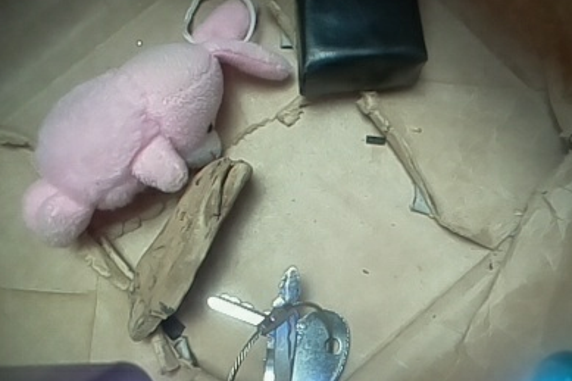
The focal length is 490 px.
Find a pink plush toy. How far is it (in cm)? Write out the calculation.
Location: (133, 130)
Edge pixels: (115, 70), (181, 186)
Size in the image = sqrt((181 - 115)^2 + (186 - 70)^2) = 133 px
Actual size: about 4.2 cm
Depth = focal length * actual size / size in the image = 490 * 4.2 / 133 = 15.5 cm
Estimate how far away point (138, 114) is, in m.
0.145
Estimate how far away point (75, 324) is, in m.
0.164
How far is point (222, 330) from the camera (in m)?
0.168
